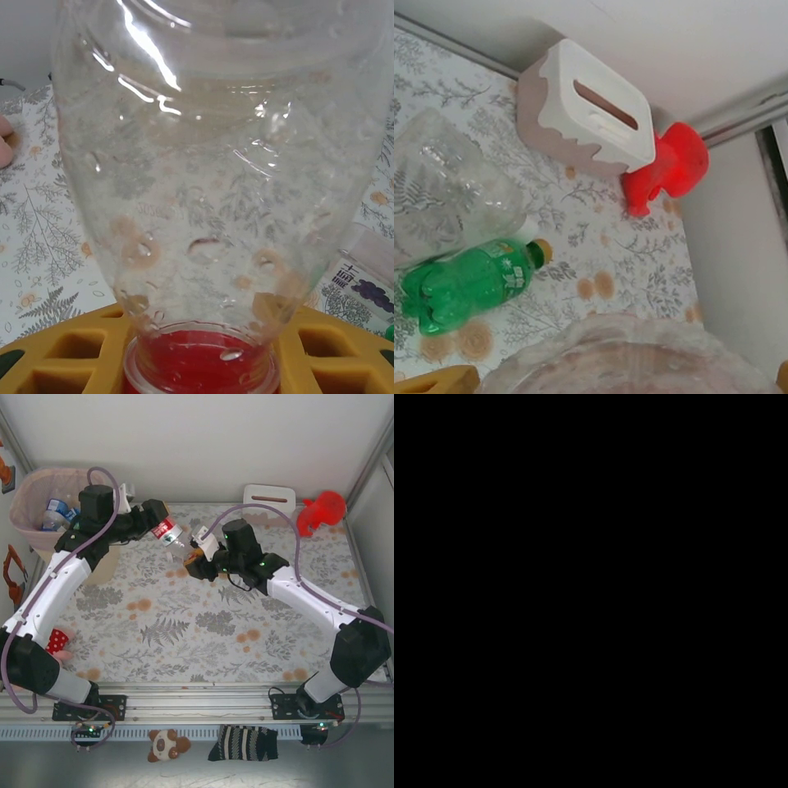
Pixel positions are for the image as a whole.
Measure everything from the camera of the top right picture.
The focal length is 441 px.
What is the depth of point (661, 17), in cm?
59.5
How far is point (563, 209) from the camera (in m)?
0.585
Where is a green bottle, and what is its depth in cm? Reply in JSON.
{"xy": [473, 283], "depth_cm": 38.2}
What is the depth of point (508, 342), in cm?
45.9
